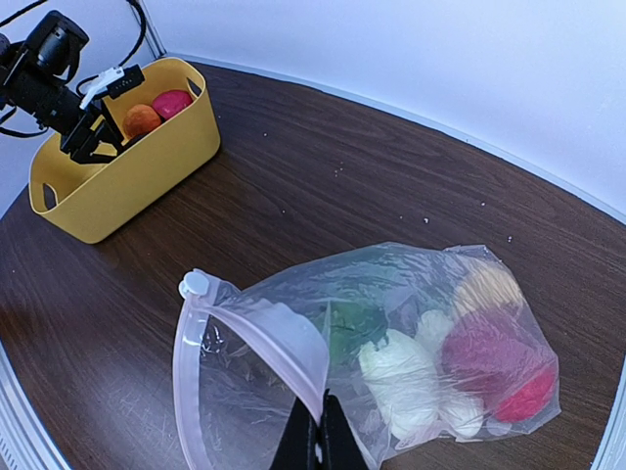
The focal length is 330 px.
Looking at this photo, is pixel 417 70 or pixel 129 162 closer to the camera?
pixel 129 162

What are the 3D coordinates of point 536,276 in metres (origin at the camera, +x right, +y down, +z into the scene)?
(0.267, 0.053, 0.342)

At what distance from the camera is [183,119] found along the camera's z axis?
0.391 m

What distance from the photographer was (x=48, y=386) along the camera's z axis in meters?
0.330

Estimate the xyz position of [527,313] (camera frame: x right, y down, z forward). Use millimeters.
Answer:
(240, 92, 320)

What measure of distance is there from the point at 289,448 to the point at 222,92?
0.638 metres

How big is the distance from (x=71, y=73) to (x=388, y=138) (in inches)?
17.97

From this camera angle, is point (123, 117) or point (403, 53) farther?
point (123, 117)

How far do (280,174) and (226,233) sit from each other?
0.112 meters

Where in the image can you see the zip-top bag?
(391, 343)

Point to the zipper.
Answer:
[191, 362]

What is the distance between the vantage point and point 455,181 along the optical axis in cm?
42.3

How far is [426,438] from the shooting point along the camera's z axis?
0.272 meters

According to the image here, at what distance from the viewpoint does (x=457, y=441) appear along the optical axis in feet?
0.879

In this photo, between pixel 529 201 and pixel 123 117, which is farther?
pixel 123 117

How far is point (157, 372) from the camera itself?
337mm

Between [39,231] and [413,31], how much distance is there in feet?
2.369

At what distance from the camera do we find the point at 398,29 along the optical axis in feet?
1.314

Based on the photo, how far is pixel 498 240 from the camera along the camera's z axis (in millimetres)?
373
